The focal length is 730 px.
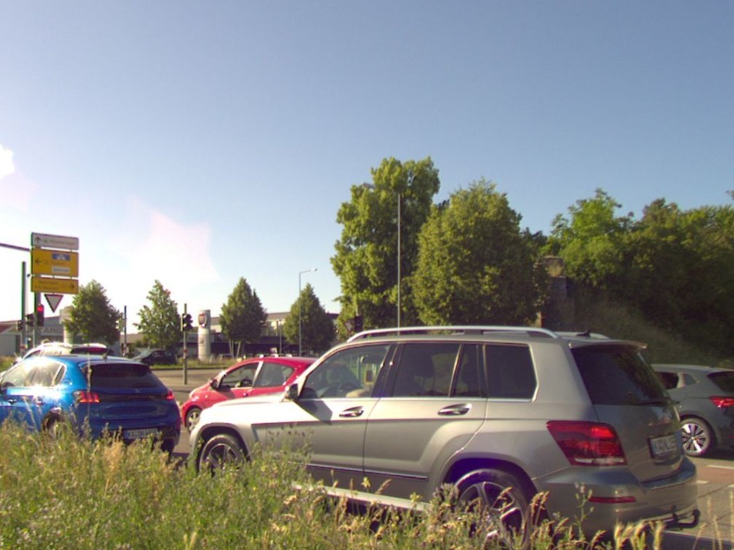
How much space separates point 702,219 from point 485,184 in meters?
24.6

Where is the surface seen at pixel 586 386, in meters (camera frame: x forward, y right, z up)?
(4.93, 1.40, -0.71)

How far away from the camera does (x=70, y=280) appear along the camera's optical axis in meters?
28.1

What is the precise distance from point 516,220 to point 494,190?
151 cm

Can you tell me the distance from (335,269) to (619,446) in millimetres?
41795

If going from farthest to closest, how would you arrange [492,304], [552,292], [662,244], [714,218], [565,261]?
[714,218] > [662,244] > [565,261] > [552,292] > [492,304]

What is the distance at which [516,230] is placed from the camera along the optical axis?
29.6 metres

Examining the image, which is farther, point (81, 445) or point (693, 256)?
point (693, 256)

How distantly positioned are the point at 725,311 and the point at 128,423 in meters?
41.6

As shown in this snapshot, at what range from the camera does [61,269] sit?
27.8m

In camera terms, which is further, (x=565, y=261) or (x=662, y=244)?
(x=662, y=244)

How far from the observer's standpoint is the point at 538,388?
5.13m

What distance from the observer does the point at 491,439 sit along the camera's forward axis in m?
5.01

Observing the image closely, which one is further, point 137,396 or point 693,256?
point 693,256

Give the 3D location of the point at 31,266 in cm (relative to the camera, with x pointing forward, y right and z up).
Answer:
(2696, -1289, 37)

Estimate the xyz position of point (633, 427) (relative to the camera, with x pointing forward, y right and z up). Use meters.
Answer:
(4.74, 1.63, -0.92)

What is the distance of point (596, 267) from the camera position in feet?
121

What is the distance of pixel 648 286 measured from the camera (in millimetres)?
37894

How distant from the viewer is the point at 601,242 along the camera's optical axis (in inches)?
1718

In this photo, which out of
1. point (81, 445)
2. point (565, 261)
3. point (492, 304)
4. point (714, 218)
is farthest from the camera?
point (714, 218)

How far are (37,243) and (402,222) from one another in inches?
872

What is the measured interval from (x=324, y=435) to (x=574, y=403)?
77.2 inches

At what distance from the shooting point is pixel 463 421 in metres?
5.23
